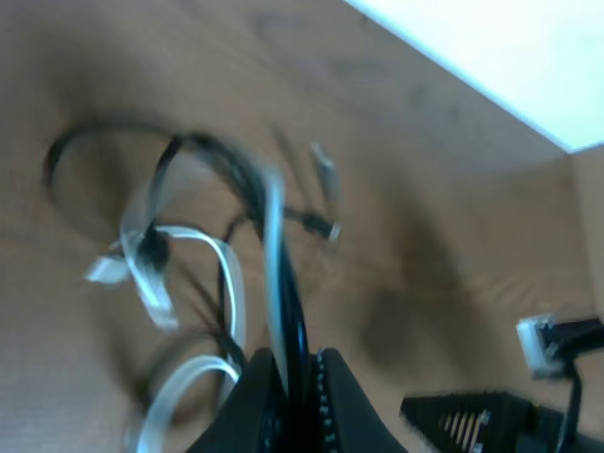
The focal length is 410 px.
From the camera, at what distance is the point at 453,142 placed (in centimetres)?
57.9

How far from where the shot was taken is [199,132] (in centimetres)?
32.9

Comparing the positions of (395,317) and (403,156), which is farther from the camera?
(403,156)

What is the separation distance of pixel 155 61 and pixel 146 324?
0.656ft

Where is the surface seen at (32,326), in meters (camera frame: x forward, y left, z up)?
(0.235, 0.157, -0.058)

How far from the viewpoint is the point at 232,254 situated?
0.33 m

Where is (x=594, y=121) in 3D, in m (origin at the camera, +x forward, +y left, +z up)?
(0.770, -0.554, 0.199)

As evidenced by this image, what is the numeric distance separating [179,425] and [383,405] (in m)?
0.21

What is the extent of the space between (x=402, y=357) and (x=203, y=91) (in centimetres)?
32.2

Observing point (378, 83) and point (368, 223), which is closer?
point (368, 223)

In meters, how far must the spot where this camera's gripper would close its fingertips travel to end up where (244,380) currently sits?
0.02

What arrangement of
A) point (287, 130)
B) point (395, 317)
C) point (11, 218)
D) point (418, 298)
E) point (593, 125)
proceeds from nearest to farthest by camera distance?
1. point (11, 218)
2. point (287, 130)
3. point (395, 317)
4. point (418, 298)
5. point (593, 125)

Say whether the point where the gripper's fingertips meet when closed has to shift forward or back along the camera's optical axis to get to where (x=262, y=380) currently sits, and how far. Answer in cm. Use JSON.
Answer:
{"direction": "back", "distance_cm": 1.9}

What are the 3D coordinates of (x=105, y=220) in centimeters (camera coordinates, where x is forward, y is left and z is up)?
(27.1, 13.1, 0.4)

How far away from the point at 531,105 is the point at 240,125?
23.56 inches

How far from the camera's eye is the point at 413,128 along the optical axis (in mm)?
522

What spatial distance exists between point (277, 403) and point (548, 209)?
0.82 m

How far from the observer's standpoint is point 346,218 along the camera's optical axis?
0.41 m

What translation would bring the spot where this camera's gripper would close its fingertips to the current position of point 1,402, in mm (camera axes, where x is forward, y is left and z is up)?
(125, 163, -62)

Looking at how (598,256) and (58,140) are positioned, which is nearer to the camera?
(58,140)

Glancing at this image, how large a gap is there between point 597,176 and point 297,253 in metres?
0.79

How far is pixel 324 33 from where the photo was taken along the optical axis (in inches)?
17.73

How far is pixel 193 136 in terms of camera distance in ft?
1.03

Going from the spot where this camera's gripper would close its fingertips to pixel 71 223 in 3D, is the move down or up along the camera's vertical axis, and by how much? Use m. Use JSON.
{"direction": "up", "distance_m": 0.036}

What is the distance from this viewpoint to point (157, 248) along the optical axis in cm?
29.0

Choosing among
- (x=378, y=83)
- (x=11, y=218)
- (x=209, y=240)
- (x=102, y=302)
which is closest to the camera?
(x=11, y=218)

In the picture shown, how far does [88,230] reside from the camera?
0.865 ft
